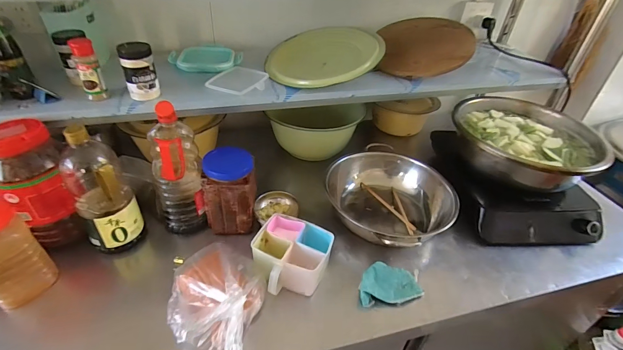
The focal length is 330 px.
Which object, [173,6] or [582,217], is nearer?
[582,217]

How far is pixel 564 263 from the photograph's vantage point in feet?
2.496

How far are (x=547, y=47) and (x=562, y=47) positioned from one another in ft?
0.160

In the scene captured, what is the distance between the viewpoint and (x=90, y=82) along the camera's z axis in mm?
669

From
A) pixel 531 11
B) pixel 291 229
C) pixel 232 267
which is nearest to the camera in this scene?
pixel 232 267

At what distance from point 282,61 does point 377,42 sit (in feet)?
0.825

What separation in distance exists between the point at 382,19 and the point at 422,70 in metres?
0.332

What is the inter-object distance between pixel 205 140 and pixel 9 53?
1.377ft

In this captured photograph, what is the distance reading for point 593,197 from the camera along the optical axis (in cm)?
81.2

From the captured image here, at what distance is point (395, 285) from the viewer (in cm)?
64.6

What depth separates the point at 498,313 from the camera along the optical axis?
49.51 inches

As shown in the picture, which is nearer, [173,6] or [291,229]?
[291,229]

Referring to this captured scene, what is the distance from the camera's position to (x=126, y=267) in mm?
728

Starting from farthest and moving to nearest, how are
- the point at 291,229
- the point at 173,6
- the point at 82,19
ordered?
the point at 173,6, the point at 82,19, the point at 291,229

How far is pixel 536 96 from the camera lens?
1.053m

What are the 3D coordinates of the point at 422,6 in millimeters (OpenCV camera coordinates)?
(353, -538, 1052)

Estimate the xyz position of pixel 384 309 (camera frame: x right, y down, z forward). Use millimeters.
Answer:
(148, 274, 671)

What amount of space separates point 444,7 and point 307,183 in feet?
2.361

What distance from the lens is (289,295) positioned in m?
0.663

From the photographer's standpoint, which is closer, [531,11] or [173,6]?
[173,6]

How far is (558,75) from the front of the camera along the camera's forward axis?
970 mm

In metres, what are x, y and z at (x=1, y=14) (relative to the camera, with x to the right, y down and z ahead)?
(-0.756, -0.393, 0.808)

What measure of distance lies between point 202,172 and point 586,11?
1.378 meters
